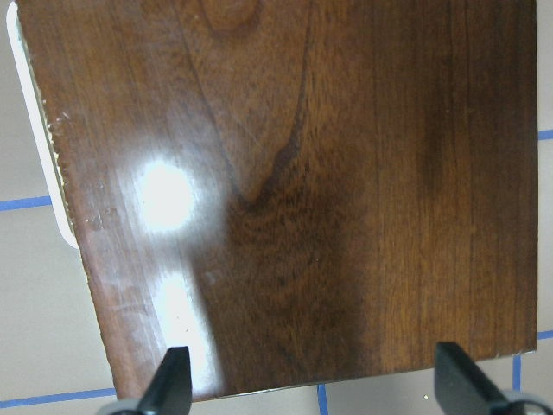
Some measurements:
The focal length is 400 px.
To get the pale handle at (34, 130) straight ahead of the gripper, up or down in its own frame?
You'd move up.

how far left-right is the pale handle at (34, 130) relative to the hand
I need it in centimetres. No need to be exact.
Something like 27cm to the left.

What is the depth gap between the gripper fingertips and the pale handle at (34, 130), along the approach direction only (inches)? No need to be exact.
The pale handle at (34, 130) is 10in ahead.

